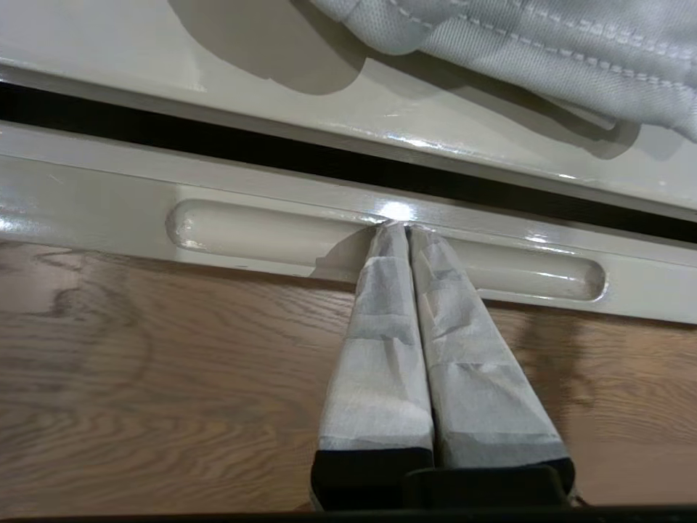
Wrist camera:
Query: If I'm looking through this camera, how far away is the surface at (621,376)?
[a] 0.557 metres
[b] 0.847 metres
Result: [b]
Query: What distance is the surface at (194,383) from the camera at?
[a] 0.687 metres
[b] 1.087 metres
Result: [a]
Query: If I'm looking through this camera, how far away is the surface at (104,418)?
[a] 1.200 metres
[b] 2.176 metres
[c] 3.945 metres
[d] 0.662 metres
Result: [d]
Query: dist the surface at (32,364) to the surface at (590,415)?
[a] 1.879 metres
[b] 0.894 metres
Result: [b]
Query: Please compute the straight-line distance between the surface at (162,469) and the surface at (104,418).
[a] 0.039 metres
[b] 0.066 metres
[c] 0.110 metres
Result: [c]
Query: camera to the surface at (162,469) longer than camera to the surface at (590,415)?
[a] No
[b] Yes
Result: [a]
